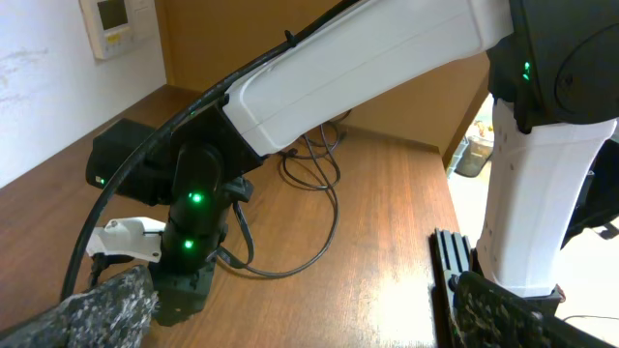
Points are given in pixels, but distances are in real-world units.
| distance from the spot at pixel (x=509, y=159) to the spot at pixel (x=272, y=25) | 0.681 meters |
| the spot at pixel (x=577, y=140) distance from the spot at pixel (x=277, y=74) | 0.208 meters |
| far object the spot at pixel (x=165, y=263) vs the spot at pixel (x=509, y=159) | the spot at pixel (x=165, y=263) |
| the spot at pixel (x=272, y=25) distance from lens | 0.765 meters |
| the spot at pixel (x=398, y=304) / the spot at pixel (x=165, y=263) distance | 0.330 meters |
| the spot at pixel (x=398, y=304) depth from viewpoint | 0.463 meters |
| the spot at pixel (x=577, y=140) depth value | 0.211 meters |
